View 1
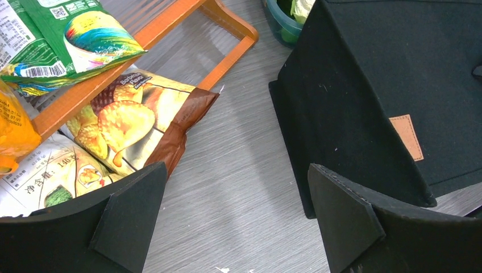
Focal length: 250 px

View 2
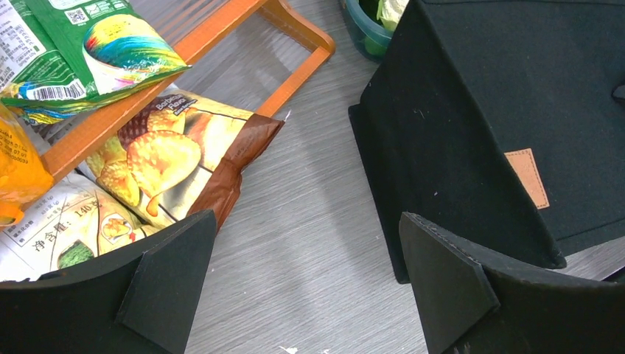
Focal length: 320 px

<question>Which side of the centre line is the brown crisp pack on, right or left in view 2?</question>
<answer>left</answer>
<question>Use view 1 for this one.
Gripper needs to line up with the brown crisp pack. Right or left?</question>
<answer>left</answer>
